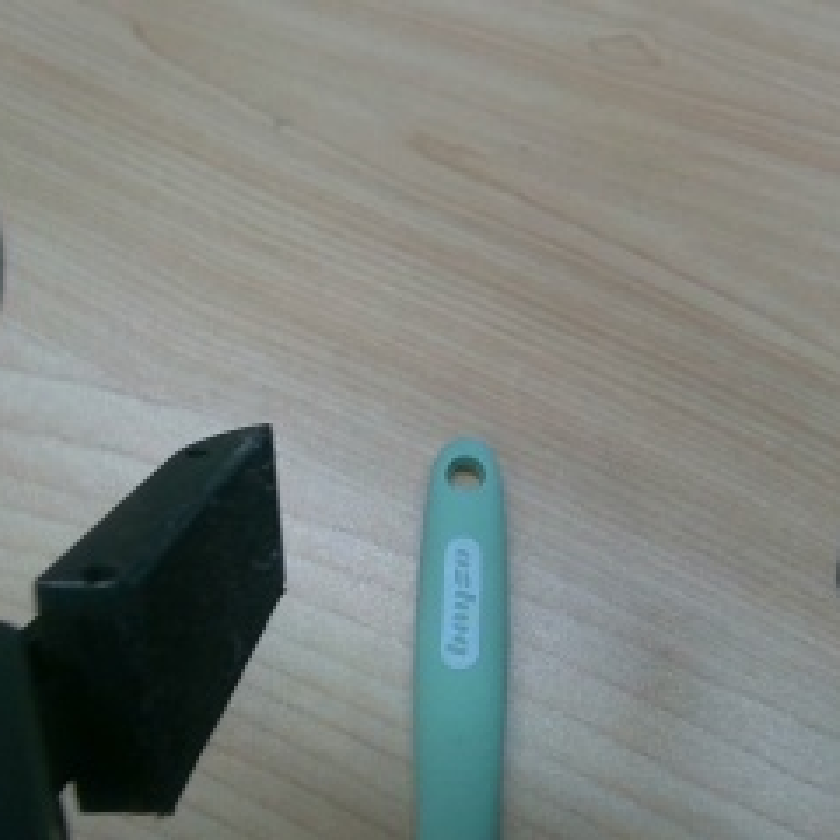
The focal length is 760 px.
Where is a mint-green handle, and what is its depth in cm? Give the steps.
Pixel: (460, 642)
Endpoints: (418, 640), (505, 640)
Size in pixels = 505 - 418 = 87 px
Real size ≈ 1.6 cm
Distance = focal length * real size / size in pixels = 760 * 1.6 / 87 = 14.0 cm
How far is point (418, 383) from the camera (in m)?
0.173
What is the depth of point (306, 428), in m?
0.167
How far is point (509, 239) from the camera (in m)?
0.190
